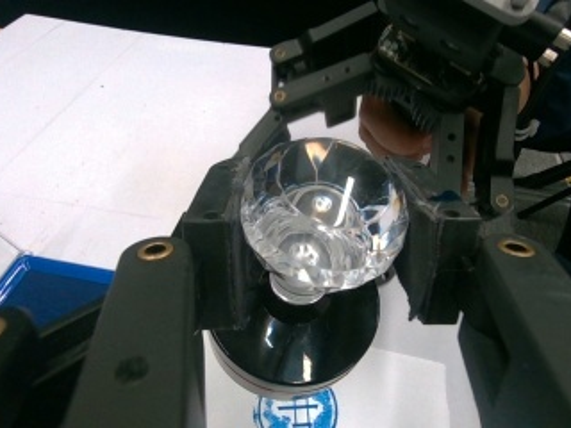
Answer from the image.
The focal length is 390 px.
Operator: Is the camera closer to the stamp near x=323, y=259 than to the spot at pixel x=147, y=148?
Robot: yes
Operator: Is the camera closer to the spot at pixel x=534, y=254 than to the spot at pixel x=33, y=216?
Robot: yes
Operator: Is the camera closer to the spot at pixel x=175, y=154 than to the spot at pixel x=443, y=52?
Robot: no
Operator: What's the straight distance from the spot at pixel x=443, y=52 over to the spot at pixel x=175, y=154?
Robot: 22.6 cm
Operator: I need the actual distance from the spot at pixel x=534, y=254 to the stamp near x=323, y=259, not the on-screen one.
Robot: 4.3 cm
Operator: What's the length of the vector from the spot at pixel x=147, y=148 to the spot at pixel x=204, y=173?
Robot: 5.9 cm
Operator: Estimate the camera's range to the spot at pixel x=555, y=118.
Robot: 25.6 cm
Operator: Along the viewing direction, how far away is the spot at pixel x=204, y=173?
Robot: 30.7 cm
